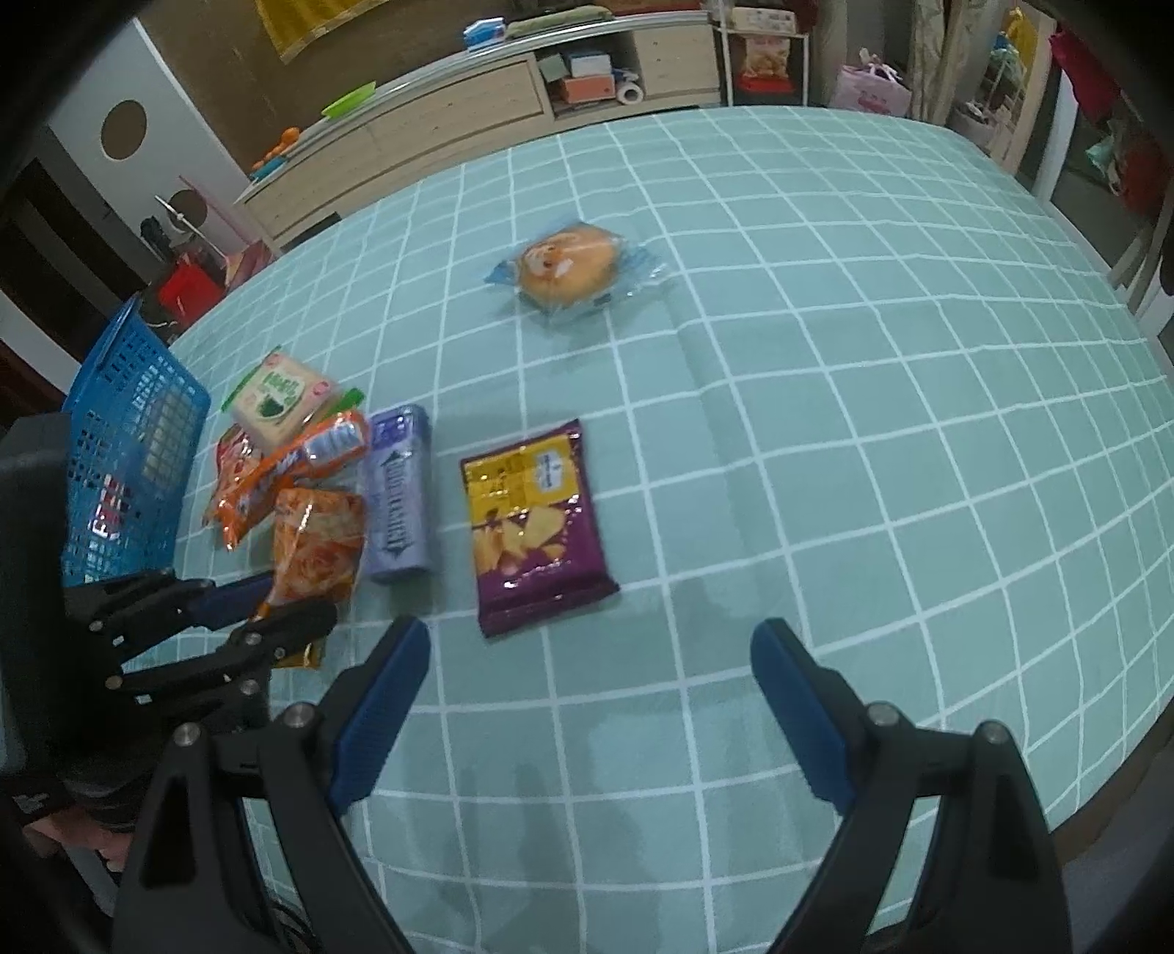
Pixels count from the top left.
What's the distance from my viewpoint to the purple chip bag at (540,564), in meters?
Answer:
about 0.149 m
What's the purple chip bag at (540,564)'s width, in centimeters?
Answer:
about 4.5 cm
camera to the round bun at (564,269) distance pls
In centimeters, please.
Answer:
about 18.5 cm
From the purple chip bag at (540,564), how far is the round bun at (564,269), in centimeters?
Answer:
about 13.0 cm
